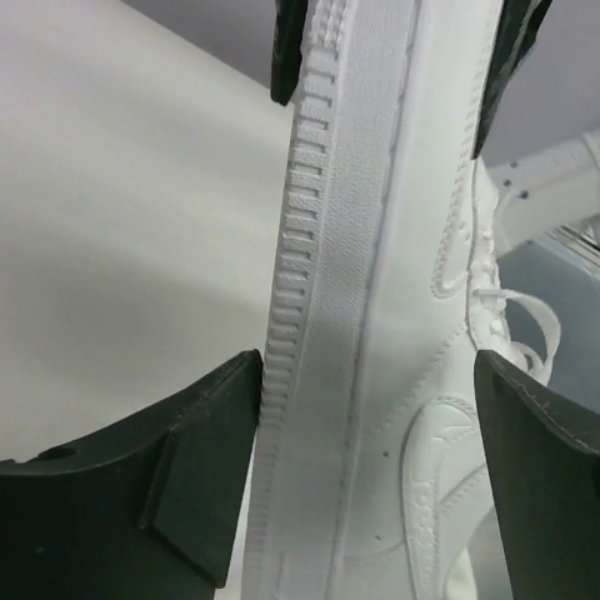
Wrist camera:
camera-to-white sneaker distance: 5.9 inches
